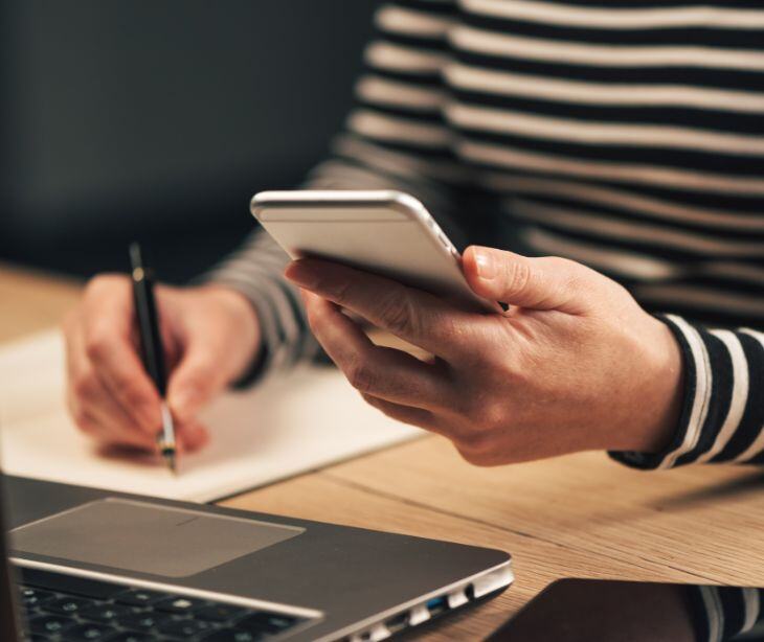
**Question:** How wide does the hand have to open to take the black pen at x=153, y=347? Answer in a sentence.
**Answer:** To fit around the black pen at x=153, y=347, the fingers should spread 0.5 inches.

